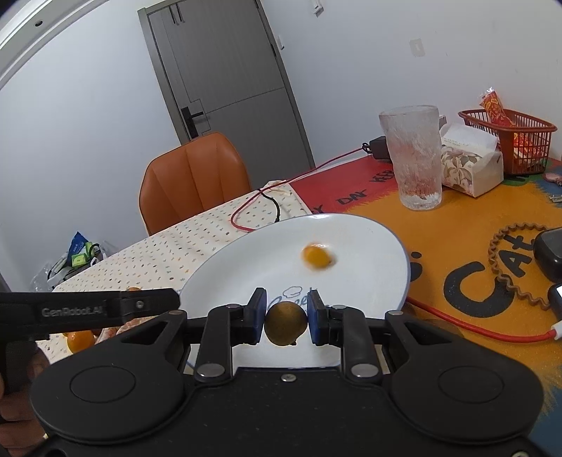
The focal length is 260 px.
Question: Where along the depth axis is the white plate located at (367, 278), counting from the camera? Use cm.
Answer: 21.4 cm

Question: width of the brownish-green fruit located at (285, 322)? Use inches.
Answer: 0.7 in

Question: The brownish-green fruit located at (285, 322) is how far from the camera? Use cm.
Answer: 11.6 cm

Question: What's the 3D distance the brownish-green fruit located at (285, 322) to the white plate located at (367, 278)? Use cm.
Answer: 12.0 cm

